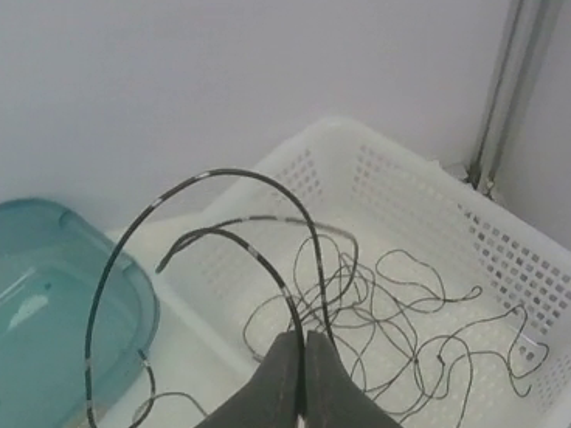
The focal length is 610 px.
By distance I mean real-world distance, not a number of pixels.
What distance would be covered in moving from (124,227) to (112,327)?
0.135 metres

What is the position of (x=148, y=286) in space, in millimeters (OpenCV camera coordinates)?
(-129, 69, 568)

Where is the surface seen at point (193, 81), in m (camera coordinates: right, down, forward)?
(-0.086, -0.123, 0.584)

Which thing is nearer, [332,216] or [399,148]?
[399,148]

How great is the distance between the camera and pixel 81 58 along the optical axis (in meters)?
0.539

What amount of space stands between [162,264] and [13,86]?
0.203 meters

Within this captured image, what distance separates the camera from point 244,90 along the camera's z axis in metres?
0.605

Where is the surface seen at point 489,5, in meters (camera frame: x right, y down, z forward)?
(0.194, -0.196, 0.584)

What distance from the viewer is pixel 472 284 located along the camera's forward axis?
0.606 metres

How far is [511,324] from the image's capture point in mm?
581

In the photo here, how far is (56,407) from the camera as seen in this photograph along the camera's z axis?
23.47 inches

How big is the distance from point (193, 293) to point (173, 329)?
3.53 inches

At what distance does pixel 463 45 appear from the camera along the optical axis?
0.618 m

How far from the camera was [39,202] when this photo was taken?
0.640m

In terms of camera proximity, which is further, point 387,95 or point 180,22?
point 387,95

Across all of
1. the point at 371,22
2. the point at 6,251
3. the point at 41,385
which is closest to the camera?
the point at 371,22

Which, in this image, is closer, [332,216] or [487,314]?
[487,314]

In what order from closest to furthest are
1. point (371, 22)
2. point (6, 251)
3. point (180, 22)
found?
point (180, 22), point (371, 22), point (6, 251)

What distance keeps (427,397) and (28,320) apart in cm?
43.6

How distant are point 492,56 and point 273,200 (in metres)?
0.273

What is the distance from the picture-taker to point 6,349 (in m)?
0.641

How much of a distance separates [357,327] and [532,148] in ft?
0.895

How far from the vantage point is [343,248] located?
664mm
